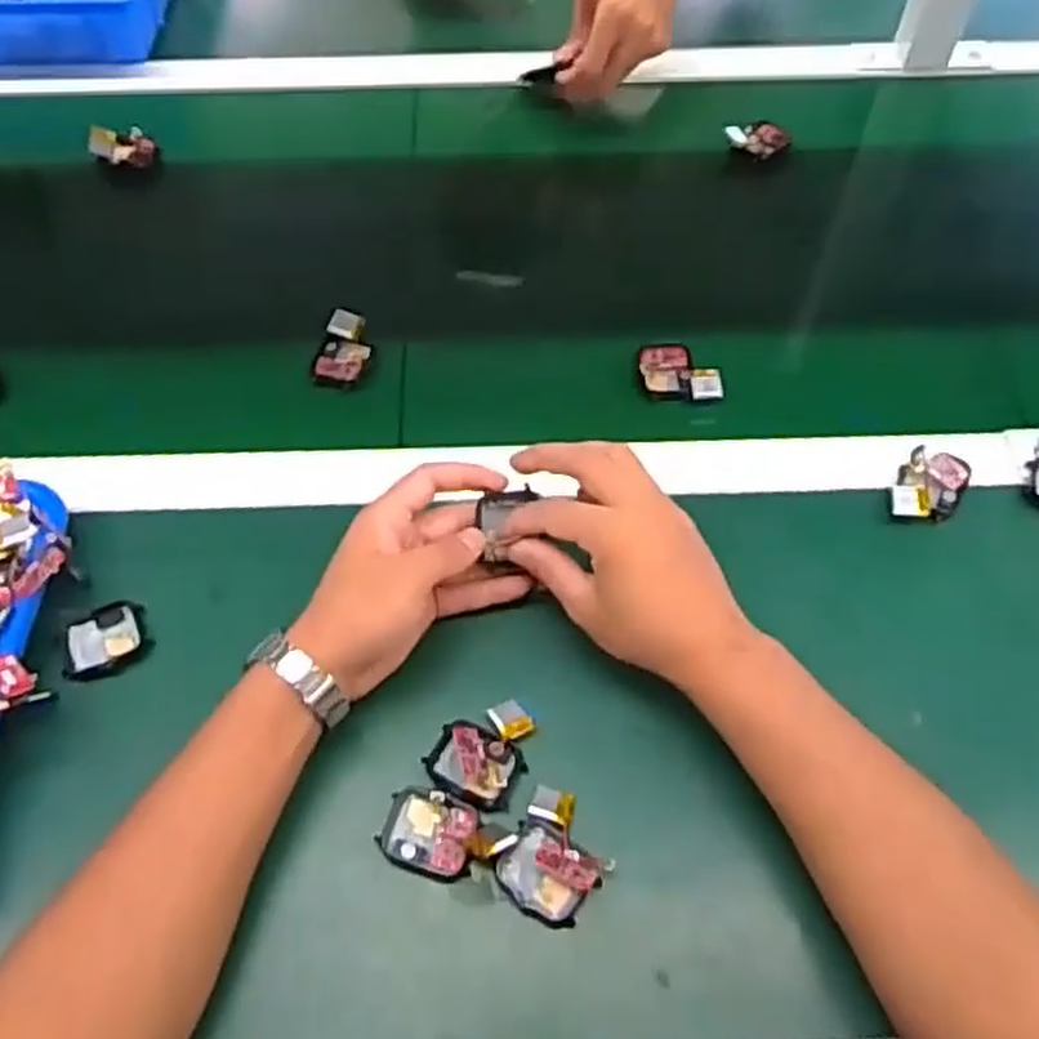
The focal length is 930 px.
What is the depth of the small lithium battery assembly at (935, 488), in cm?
56.9
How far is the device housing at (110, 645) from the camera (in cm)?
52.6
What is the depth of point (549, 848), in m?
0.45
